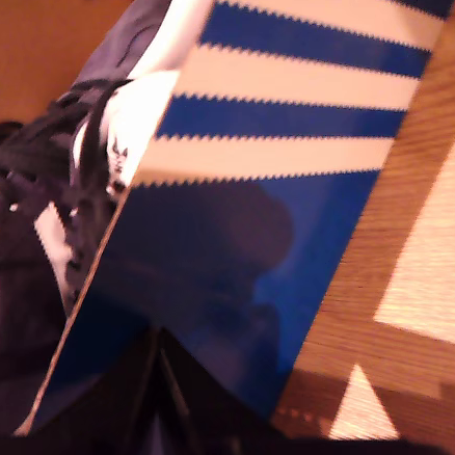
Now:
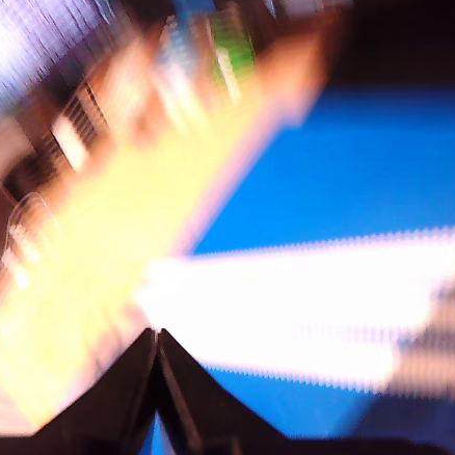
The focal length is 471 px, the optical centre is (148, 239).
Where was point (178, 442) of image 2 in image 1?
on the gripper
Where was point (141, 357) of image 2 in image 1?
on the gripper
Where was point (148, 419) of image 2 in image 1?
on the gripper
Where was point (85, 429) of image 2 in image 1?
on the gripper
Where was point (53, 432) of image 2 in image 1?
on the gripper
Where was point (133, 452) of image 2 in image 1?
on the gripper
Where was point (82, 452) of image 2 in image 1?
on the gripper
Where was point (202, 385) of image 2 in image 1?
on the gripper
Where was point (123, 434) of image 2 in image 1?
on the gripper
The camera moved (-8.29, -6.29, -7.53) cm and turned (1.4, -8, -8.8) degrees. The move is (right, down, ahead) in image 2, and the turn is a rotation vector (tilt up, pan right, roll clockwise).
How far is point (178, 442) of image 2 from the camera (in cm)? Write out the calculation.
Match in image 1: it moves with the camera, so can't triangulate
Depth: about 9.3 cm
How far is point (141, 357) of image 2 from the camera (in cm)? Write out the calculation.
Match in image 1: it moves with the camera, so can't triangulate
Depth: about 11.0 cm
